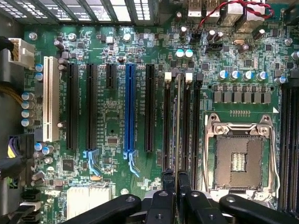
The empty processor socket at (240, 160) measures 5 centimetres across.
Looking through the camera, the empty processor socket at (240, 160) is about 22 centimetres away.
